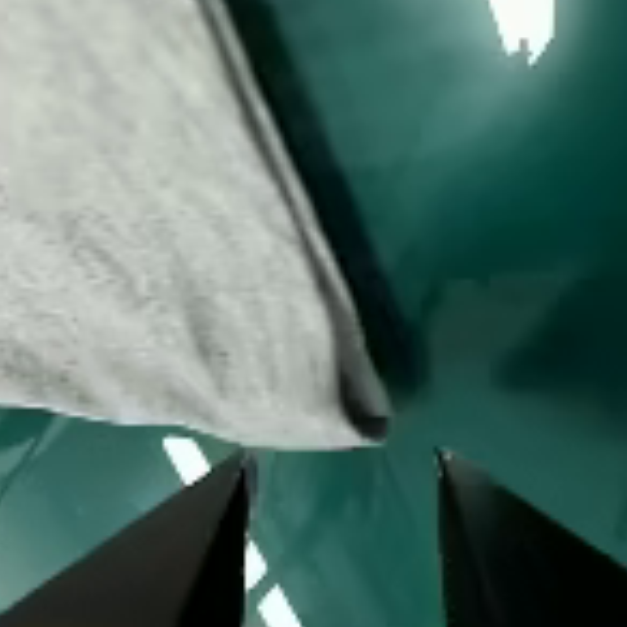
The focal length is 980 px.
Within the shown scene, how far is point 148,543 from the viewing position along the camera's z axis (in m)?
0.125

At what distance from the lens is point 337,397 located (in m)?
0.186

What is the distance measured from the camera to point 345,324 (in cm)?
17.8

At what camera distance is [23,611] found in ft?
0.348

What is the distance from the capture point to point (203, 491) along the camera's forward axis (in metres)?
0.145

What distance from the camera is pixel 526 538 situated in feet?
0.438

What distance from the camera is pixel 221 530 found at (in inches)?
5.29

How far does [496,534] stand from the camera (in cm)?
14.0

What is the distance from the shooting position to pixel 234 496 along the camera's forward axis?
0.146 m

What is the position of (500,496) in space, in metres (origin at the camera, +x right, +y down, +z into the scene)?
(0.028, 0.028, 0.150)
